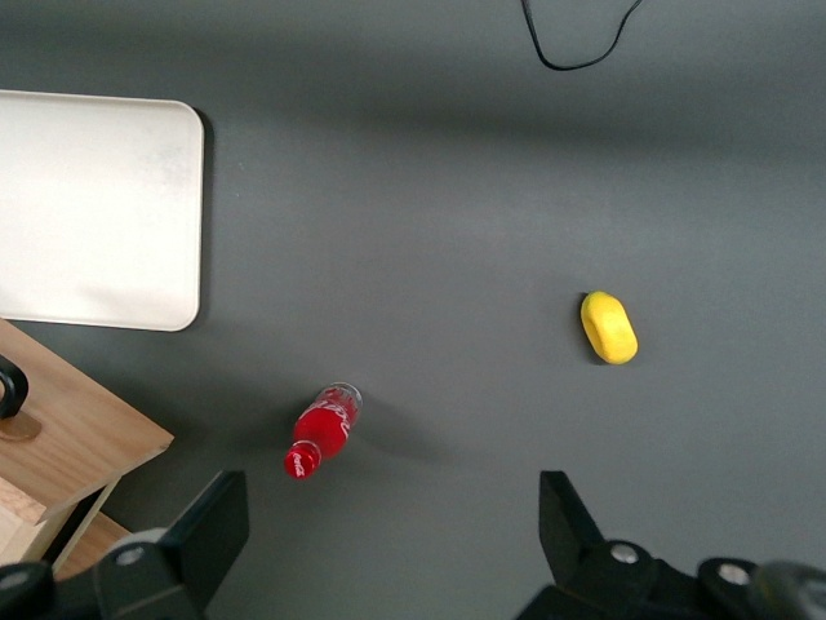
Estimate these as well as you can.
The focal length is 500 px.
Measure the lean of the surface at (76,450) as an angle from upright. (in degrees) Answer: 3
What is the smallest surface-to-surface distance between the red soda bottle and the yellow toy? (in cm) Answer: 26.9
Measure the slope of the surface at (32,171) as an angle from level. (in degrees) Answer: 0
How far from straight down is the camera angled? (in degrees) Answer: 6
